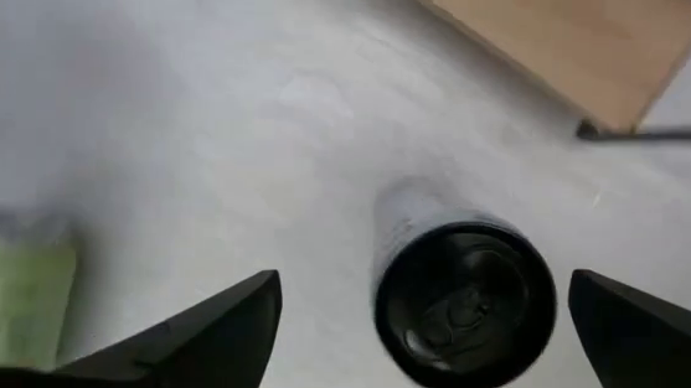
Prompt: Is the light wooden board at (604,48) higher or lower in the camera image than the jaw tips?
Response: higher

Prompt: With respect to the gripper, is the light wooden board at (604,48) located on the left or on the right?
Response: right

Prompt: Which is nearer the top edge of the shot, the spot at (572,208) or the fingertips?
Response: the spot at (572,208)

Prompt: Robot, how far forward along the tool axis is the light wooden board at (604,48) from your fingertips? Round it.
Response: 5 in

